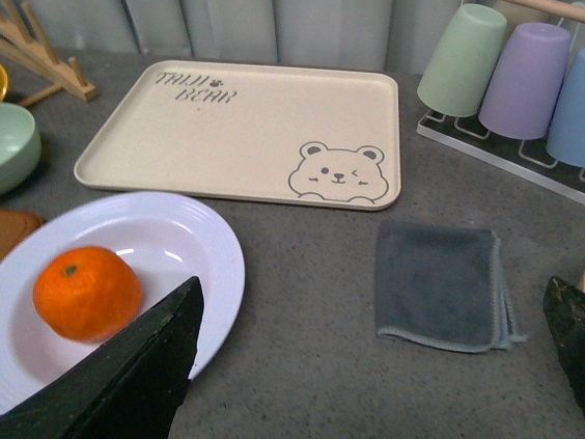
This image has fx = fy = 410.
For someone behind the camera facing the same way, is the grey cloth at (441, 285) on their left-hand side? Answer: no
Going by the picture, should the orange at (86, 294) be shifted right or left to make it less off-centre? Answer: right
